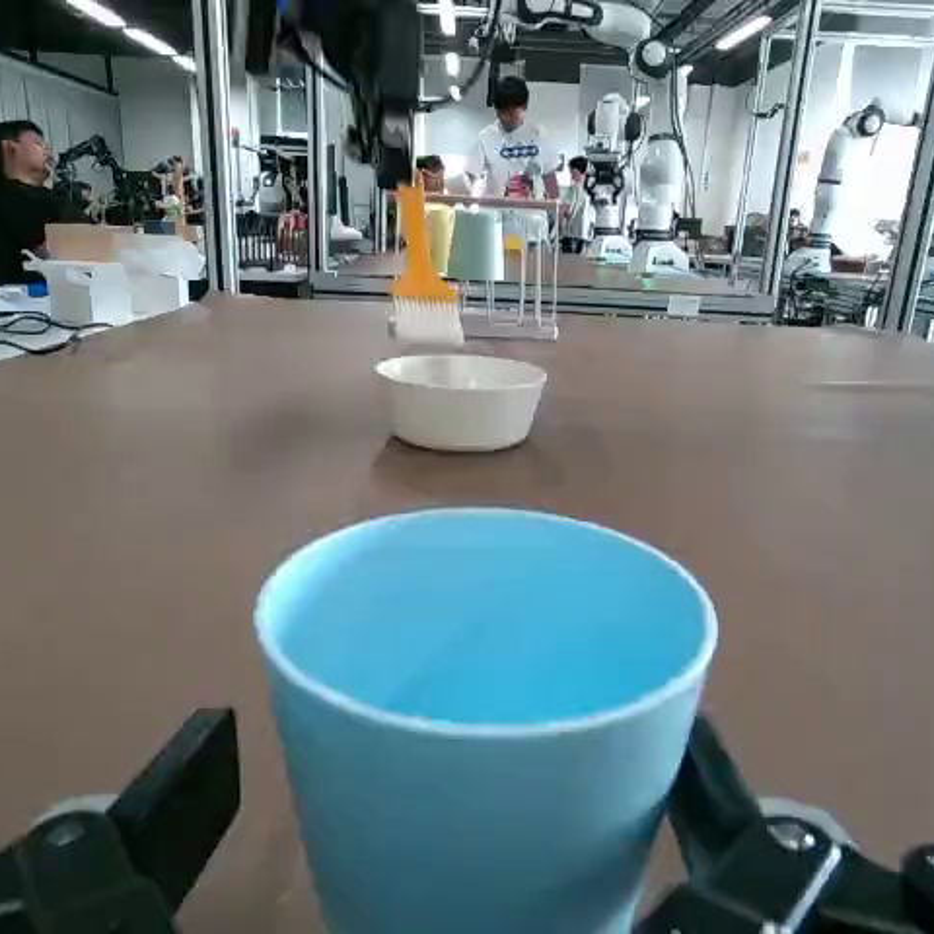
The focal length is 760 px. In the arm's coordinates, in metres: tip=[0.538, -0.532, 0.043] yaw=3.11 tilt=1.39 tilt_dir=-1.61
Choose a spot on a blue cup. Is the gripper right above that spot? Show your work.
Blue cup: at (464, 827)
Going straight down, the gripper lands at: (453, 901)
Error right in the image ≈ 0.004 m
Error up in the image ≈ -0.050 m, after correcting for the viewing angle (in raw pixels, the point is above the landing spot)
Image right, in the arm's axes = (cos(yaw), sin(yaw)) = (cos(3.11), sin(3.11)) = (-1.000, 0.032)
Image up, in the arm's axes = (-sin(yaw), cos(yaw)) = (-0.032, -1.000)
Move = error right * image right + error up * image up = 0.004 * (-1.000, 0.032) + (-0.050) * (-0.032, -1.000) = (-0.002, 0.050) m
Goal = tip + move = (0.538, -0.532) + (-0.002, 0.050) = (0.536, -0.482) m
Distance to move = sqrt((-0.002)^2 + 0.050^2) = 0.050 m
Lined up (within 0.02 m)? 0.050 >= 0.02, so no
